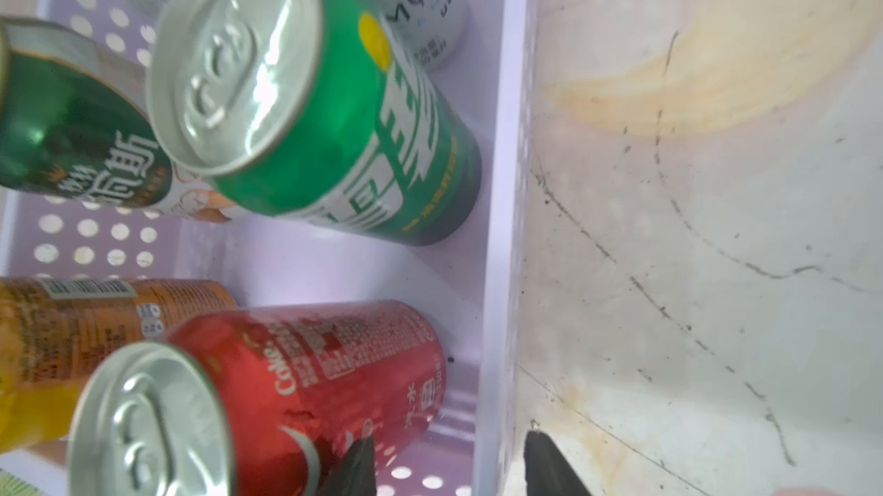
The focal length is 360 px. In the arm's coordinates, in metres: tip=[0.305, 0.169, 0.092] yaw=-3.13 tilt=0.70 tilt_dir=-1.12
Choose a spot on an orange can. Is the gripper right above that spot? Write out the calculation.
Orange can: at (25, 335)
Going straight down, the gripper lands at: (506, 392)
Gap right in the image ≈ -0.161 m
Gap up in the image ≈ 0.025 m
Image right, in the arm's axes = (cos(yaw), sin(yaw)) = (cos(-3.13), sin(-3.13)) = (-1.000, -0.012)
Image up, in the arm's axes = (-sin(yaw), cos(yaw)) = (0.012, -1.000)
Move = gap right · image right + gap up · image up = -0.161 · (-1.000, -0.012) + 0.025 · (0.012, -1.000) = (0.161, -0.023) m
Target = tip + move = (0.305, 0.169) + (0.161, -0.023) = (0.466, 0.146) m
Distance to move = √(0.161² + (-0.023)²) = 0.163 m
Lined up (within 0.02 m)? 0.163 ≥ 0.02, so no
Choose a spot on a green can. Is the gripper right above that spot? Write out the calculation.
Green can: at (295, 105)
Going straight down, the gripper lands at: (506, 392)
Gap right in the image ≈ -0.020 m
Gap up in the image ≈ 0.074 m
Image right, in the arm's axes = (cos(yaw), sin(yaw)) = (cos(-3.13), sin(-3.13)) = (-1.000, -0.012)
Image up, in the arm's axes = (-sin(yaw), cos(yaw)) = (0.012, -1.000)
Move = gap right · image right + gap up · image up = -0.020 · (-1.000, -0.012) + 0.074 · (0.012, -1.000) = (0.021, -0.074) m
Target = tip + move = (0.305, 0.169) + (0.021, -0.074) = (0.326, 0.095) m
Distance to move = √(0.021² + (-0.074)²) = 0.077 m
Lined up (within 0.02 m)? 0.077 ≥ 0.02, so no
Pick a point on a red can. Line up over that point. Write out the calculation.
Red can: at (219, 419)
Going straight down, the gripper lands at: (506, 392)
Gap right in the image ≈ -0.038 m
Gap up in the image ≈ 0.013 m (measured parallel to the ground, though from here the point appears below the landing spot)
Image right, in the arm's axes = (cos(yaw), sin(yaw)) = (cos(-3.13), sin(-3.13)) = (-1.000, -0.012)
Image up, in the arm's axes = (-sin(yaw), cos(yaw)) = (0.012, -1.000)
Move = gap right · image right + gap up · image up = -0.038 · (-1.000, -0.012) + 0.013 · (0.012, -1.000) = (0.038, -0.013) m
Target = tip + move = (0.305, 0.169) + (0.038, -0.013) = (0.343, 0.156) m
Distance to move = √(0.038² + (-0.013)²) = 0.040 m
Lined up before the move (within 0.02 m)? 0.040 ≥ 0.02, so no
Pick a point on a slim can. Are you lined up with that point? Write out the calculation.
Slim can: at (39, 110)
Going straight down, the gripper lands at: (506, 392)
Gap right in the image ≈ -0.145 m
Gap up in the image ≈ 0.100 m
Image right, in the arm's axes = (cos(yaw), sin(yaw)) = (cos(-3.13), sin(-3.13)) = (-1.000, -0.012)
Image up, in the arm's axes = (-sin(yaw), cos(yaw)) = (0.012, -1.000)
Move = gap right · image right + gap up · image up = -0.145 · (-1.000, -0.012) + 0.100 · (0.012, -1.000) = (0.146, -0.098) m
Target = tip + move = (0.305, 0.169) + (0.146, -0.098) = (0.451, 0.071) m
Distance to move = √(0.146² + (-0.098)²) = 0.176 m
Lined up (within 0.02 m)? 0.176 ≥ 0.02, so no
